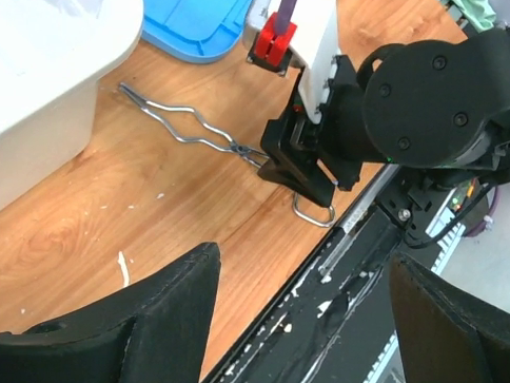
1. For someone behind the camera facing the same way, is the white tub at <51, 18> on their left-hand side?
yes
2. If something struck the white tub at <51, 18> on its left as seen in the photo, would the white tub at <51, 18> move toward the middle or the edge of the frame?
the middle
